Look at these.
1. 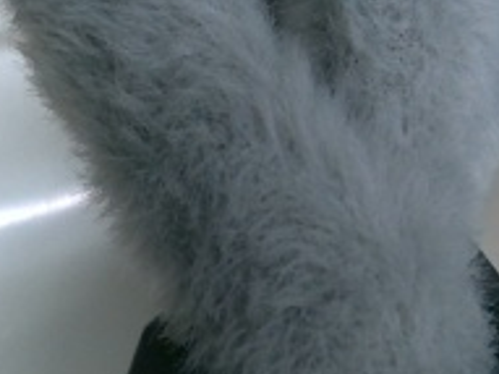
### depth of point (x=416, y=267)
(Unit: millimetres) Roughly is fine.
65

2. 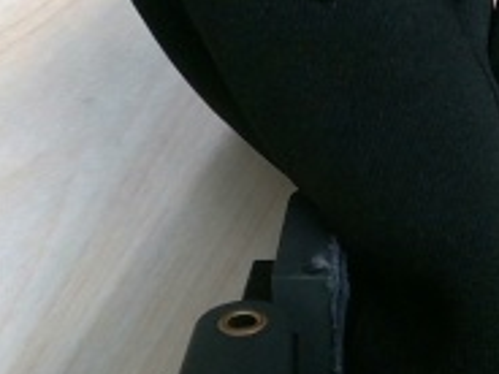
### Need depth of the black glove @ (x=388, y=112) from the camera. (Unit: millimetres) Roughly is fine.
81

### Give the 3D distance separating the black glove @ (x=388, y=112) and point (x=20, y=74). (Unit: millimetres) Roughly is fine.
106

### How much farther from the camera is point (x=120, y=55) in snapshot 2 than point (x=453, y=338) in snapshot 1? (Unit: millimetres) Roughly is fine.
93

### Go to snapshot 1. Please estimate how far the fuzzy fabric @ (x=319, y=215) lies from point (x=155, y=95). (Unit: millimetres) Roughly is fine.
23

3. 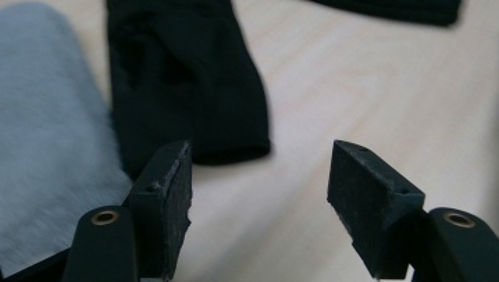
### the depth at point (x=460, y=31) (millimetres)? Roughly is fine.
223

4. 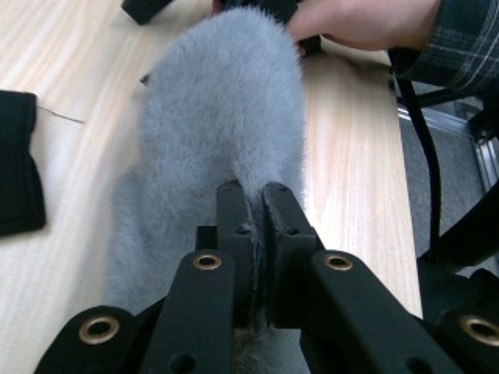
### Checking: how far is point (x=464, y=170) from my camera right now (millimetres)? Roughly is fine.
1268

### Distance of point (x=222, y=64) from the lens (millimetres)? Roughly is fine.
142

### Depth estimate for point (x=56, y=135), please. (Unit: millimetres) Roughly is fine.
197

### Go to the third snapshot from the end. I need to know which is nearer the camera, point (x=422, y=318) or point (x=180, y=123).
point (x=422, y=318)

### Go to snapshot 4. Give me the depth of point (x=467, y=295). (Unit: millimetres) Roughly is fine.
369

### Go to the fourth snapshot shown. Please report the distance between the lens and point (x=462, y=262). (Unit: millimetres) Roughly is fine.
419

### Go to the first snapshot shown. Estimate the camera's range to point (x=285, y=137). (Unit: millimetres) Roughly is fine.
66

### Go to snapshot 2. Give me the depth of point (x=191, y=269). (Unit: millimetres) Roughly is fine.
144

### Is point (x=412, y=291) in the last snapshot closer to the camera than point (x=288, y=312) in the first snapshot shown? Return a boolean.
false

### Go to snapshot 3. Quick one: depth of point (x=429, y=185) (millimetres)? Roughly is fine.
168

